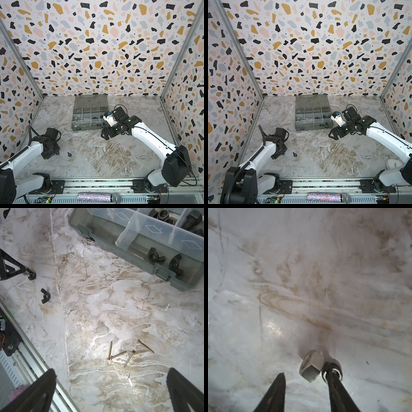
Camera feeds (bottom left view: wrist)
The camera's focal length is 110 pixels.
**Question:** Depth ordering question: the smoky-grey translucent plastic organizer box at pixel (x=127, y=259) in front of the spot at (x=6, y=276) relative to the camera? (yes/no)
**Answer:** Yes

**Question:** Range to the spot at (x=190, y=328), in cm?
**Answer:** 20.4 cm or so.

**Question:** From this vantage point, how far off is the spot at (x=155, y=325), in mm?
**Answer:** I'd say 229 mm.

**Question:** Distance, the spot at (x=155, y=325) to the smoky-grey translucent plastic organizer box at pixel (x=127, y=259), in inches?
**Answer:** 5.6 in or so.

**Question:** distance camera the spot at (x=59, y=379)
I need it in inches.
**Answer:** Close to 12.4 in.

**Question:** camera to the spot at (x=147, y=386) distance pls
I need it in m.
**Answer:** Maybe 0.229 m.

